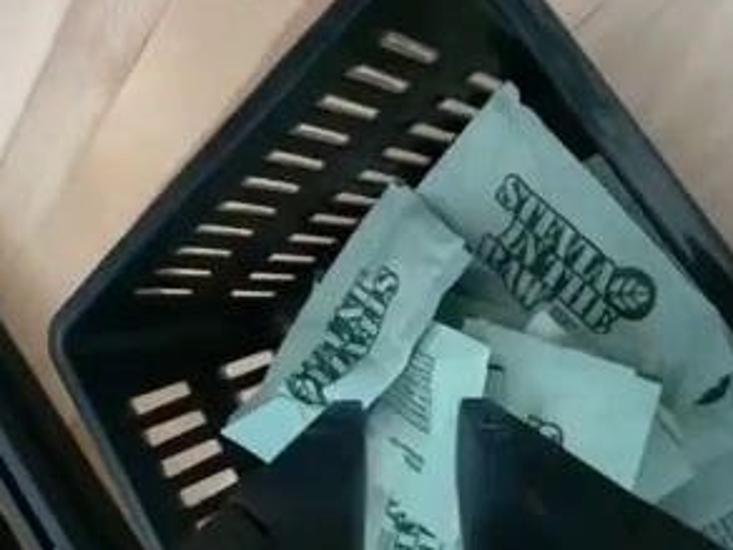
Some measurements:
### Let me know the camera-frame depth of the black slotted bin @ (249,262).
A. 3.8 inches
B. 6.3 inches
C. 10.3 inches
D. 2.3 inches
B

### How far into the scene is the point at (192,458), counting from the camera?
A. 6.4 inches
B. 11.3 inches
A

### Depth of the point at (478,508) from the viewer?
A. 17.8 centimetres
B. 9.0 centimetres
B

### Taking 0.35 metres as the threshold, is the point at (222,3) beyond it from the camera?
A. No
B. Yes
A

